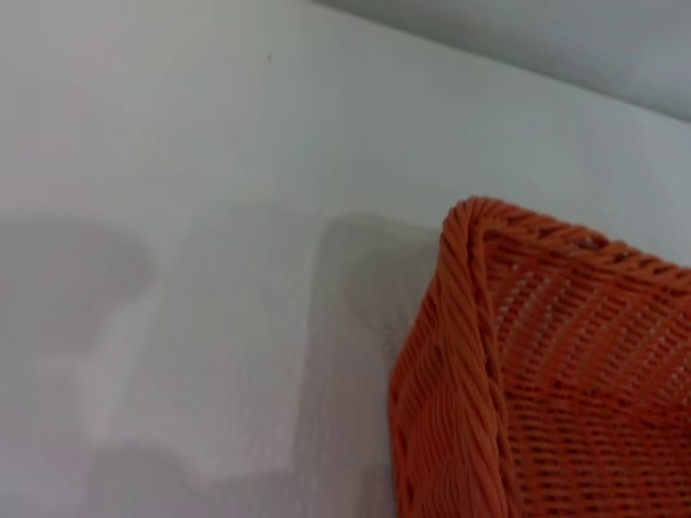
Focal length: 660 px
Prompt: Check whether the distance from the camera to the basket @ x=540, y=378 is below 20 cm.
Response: nope

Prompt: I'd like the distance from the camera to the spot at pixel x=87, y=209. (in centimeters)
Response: approx. 27.2 cm

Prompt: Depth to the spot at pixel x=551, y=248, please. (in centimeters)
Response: approx. 28.6 cm

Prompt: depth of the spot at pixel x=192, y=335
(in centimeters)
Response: approx. 27.3 cm

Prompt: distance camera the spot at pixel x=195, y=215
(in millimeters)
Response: approx. 295 mm

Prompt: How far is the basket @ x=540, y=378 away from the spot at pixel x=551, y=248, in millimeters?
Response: approx. 76 mm

